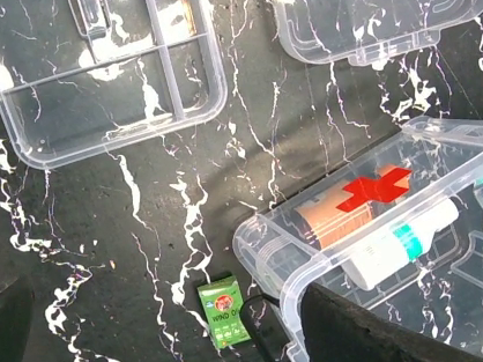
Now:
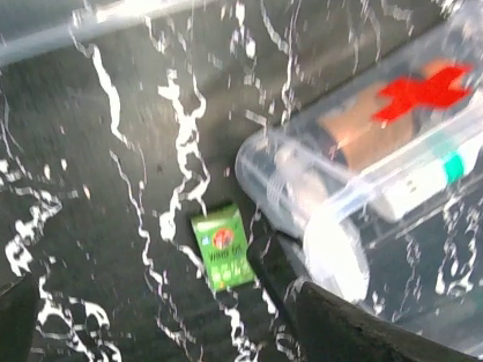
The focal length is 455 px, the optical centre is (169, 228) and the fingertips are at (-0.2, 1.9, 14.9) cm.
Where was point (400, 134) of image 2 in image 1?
[361, 220]
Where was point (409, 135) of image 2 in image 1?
[368, 220]
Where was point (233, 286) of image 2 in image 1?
[235, 344]
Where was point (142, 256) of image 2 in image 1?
[157, 317]
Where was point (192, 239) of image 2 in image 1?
[199, 304]
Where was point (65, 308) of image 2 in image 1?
out of view
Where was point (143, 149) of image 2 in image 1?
[158, 230]
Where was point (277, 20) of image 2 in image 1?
[261, 132]
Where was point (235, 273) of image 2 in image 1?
[235, 333]
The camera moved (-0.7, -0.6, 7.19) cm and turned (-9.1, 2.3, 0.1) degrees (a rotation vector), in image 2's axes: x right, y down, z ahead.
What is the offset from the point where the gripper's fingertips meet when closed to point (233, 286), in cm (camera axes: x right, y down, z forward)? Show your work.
Match in image 1: (235, 344)
Lens distortion: small
With the camera's turn undone = (235, 344) rotated by (9.1, -2.3, -0.1) degrees = (215, 269)
Shift in x = 215 - 233 = -18 px
Pixels from centre = 215 - 169 = 46 px
Depth = (focal length * move right - pixels from centre * move ahead) / shift = (455 * (-0.7) - 46 * 7.19) / (-18) = (-318.5 - 330.74) / (-18) = -649.24 / (-18) = 36.1 cm
Right of the camera = (x - centre x) * depth / focal length = (233 - 169) * 36.1 / 455 = 5.1 cm
Down from the camera = (y - centre y) * depth / focal length = (286 - 228) * 36.1 / 455 = 4.6 cm
From the fingertips = (right, down, depth) - fingertips = (5.1, 4.6, 36.1) - (-0.2, 1.9, 14.9) = (5.3, 2.7, 21.2) cm
Between the fingers? no
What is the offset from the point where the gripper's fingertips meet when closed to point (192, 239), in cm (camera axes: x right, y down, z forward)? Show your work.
Match in image 1: (199, 304)
Lens distortion: small
With the camera's turn undone = (199, 304) rotated by (9.1, -2.3, -0.1) degrees = (180, 231)
Shift in x = 180 - 192 = -12 px
Pixels from centre = 180 - 169 = 11 px
Depth = (focal length * move right - pixels from centre * move ahead) / shift = (455 * (-0.7) - 11 * 7.19) / (-12) = (-318.5 - 79.09) / (-12) = -397.59 / (-12) = 33.1 cm
Right of the camera = (x - centre x) * depth / focal length = (192 - 169) * 33.1 / 455 = 1.7 cm
Down from the camera = (y - centre y) * depth / focal length = (239 - 228) * 33.1 / 455 = 0.8 cm
From the fingertips = (right, down, depth) - fingertips = (1.7, 0.8, 33.1) - (-0.2, 1.9, 14.9) = (1.9, -1.1, 18.2) cm
Between the fingers? no
